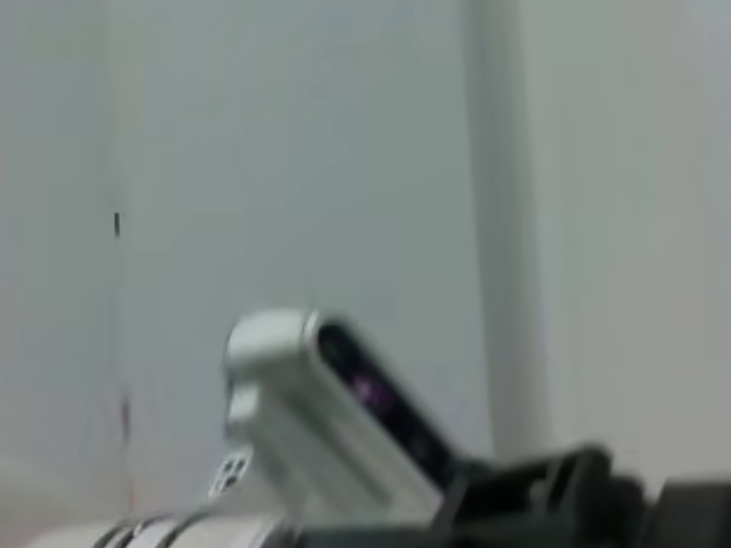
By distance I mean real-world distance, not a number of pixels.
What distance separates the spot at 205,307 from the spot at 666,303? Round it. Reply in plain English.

Roughly 2 feet.

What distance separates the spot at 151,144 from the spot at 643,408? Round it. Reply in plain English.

Roughly 2 feet.

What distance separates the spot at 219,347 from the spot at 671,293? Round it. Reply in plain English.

Roughly 2 feet.

